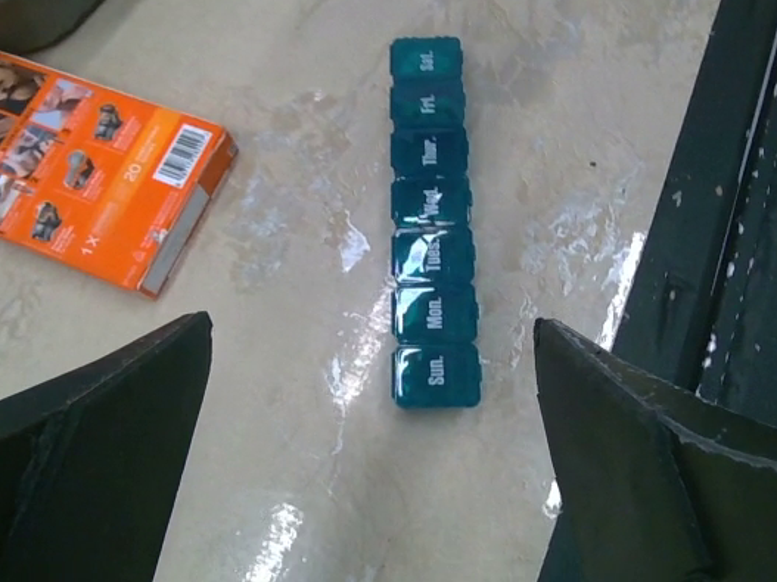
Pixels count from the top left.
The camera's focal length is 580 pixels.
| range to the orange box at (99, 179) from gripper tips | 22.3 centimeters |
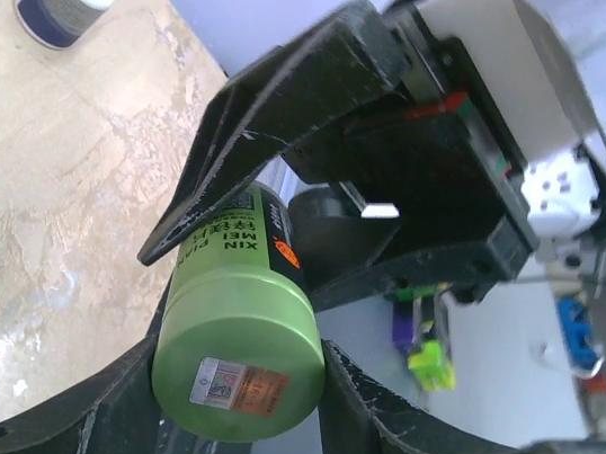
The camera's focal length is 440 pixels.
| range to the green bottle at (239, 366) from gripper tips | 3.0 centimeters |
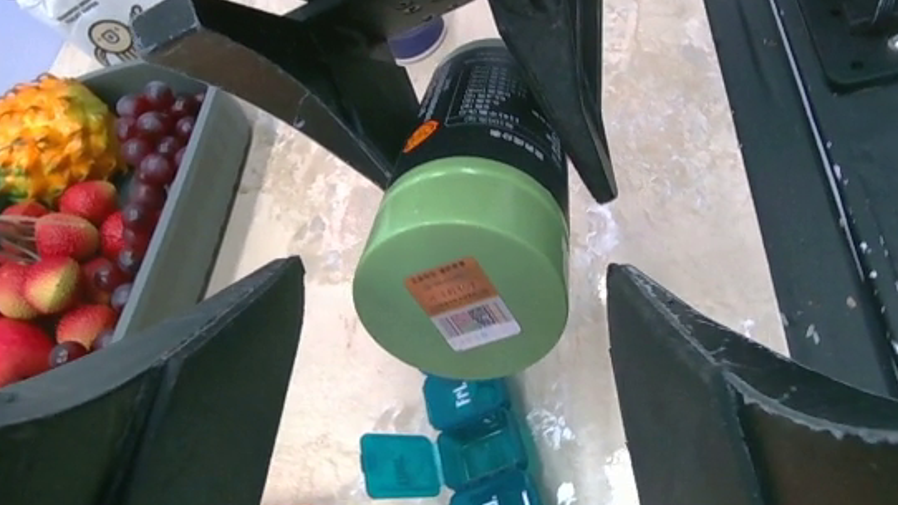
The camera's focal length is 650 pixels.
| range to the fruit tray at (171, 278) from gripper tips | 33.0 centimeters |
